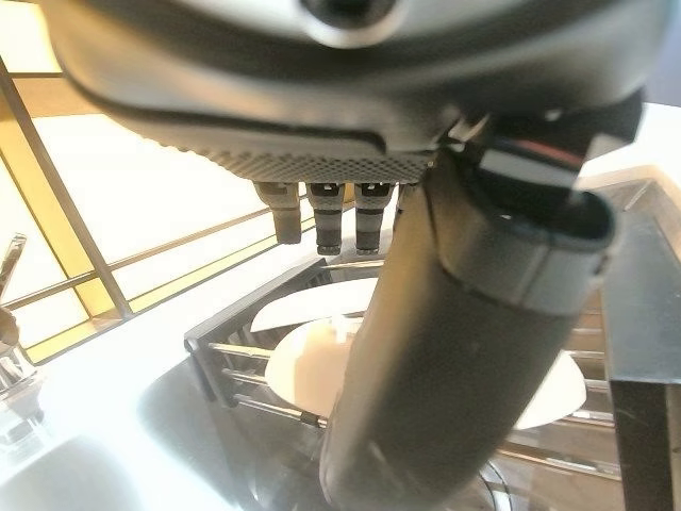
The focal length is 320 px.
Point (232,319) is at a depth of 15.4 inches.
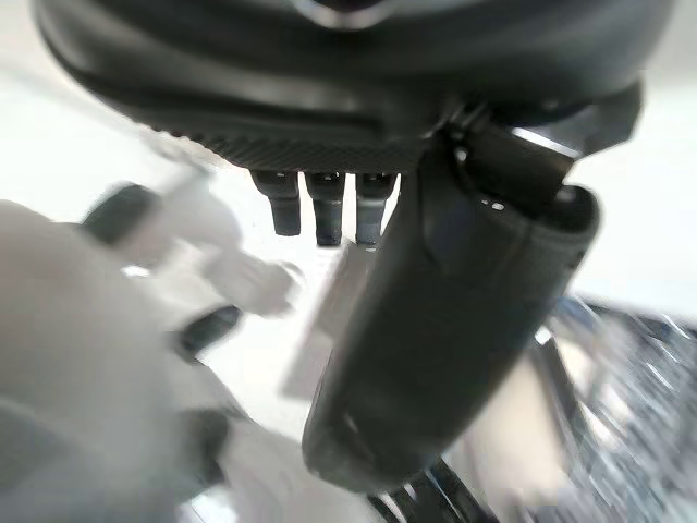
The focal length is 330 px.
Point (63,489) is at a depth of 4.6 inches.
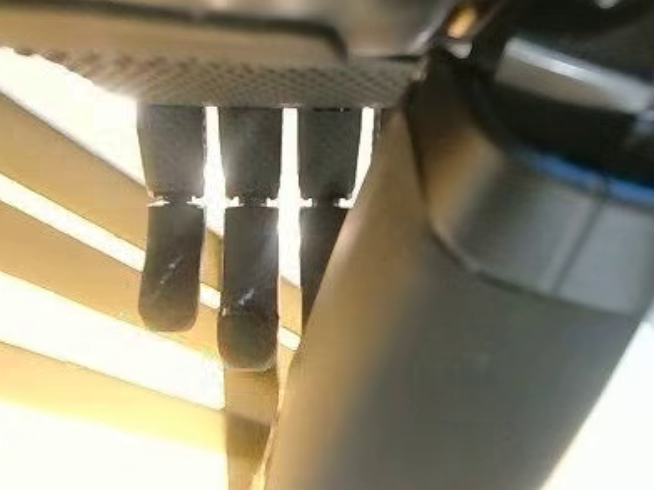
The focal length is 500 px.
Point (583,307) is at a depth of 2.3 inches.
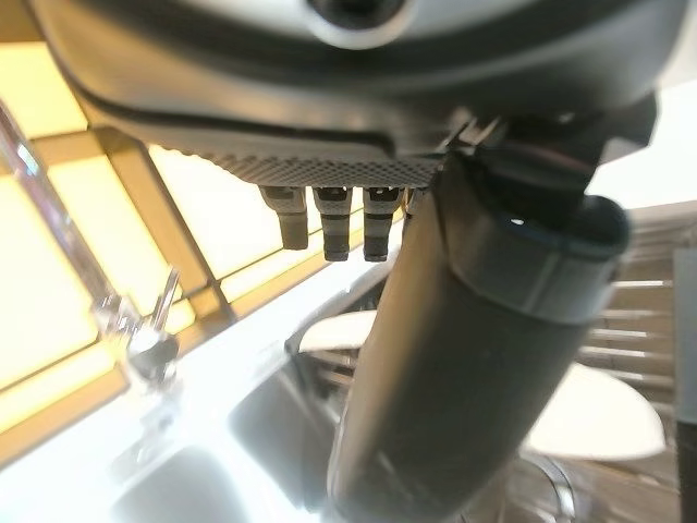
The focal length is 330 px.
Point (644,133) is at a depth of 2.0 inches.
